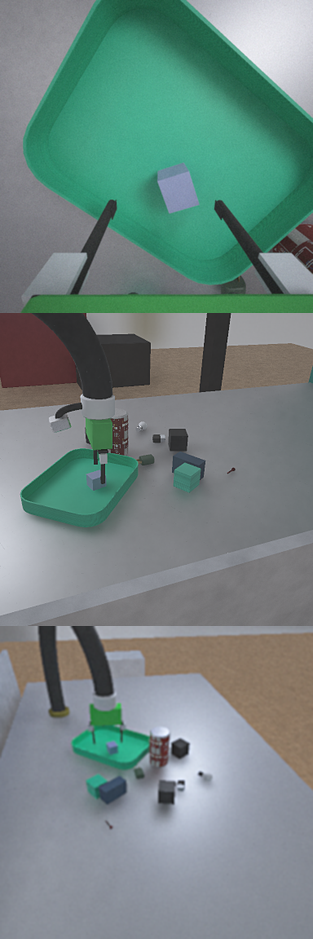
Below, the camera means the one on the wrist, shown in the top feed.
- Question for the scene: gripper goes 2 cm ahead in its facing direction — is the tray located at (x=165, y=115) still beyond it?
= yes
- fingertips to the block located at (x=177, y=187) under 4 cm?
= yes
